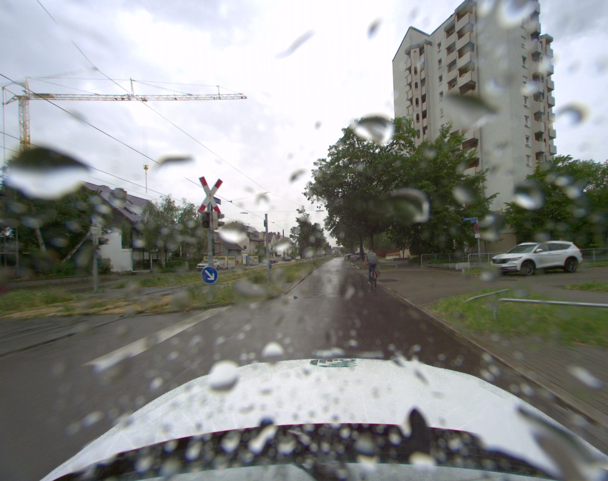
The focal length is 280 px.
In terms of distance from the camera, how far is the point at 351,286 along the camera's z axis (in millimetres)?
12153

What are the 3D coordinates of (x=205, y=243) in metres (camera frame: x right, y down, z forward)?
(-15.77, 0.60, 48.02)

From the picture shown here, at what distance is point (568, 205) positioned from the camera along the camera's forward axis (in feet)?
95.0

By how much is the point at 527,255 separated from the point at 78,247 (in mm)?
32179

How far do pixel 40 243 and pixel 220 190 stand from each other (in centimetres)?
2103

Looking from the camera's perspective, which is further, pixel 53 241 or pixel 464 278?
pixel 53 241

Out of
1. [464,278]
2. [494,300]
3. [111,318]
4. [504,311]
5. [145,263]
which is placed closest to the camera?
[504,311]

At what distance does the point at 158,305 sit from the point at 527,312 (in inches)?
408

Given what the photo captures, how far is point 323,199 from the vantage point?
26590mm

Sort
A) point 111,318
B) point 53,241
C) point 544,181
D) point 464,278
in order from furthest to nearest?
point 544,181 > point 53,241 > point 464,278 > point 111,318

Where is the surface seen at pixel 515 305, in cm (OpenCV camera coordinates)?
(475, 144, 583)

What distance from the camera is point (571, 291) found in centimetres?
811

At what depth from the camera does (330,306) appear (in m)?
7.97

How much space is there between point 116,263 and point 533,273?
138 ft

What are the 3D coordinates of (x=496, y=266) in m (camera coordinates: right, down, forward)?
(10.46, 1.38, 14.23)

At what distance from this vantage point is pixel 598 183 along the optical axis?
99.9 ft

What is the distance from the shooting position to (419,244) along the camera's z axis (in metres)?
28.8

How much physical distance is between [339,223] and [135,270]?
26.7 m

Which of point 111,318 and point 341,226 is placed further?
point 341,226

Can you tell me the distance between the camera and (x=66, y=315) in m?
8.83

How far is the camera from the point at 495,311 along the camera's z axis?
5.20m

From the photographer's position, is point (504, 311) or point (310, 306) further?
point (310, 306)

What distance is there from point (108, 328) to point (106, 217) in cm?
2434
